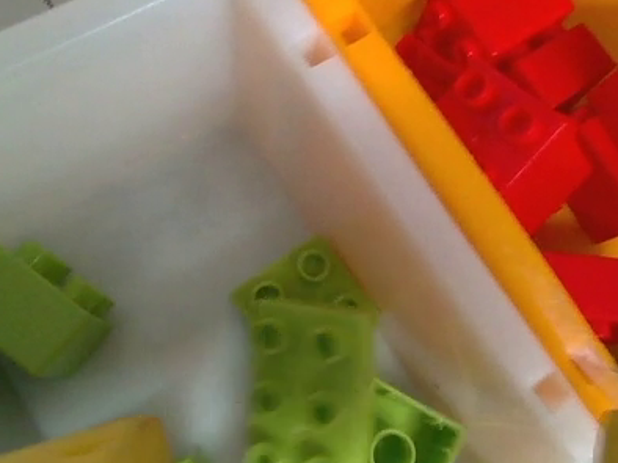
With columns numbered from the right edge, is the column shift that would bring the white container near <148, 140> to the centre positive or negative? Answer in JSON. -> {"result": "negative"}
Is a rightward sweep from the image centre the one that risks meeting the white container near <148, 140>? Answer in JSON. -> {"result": "no"}
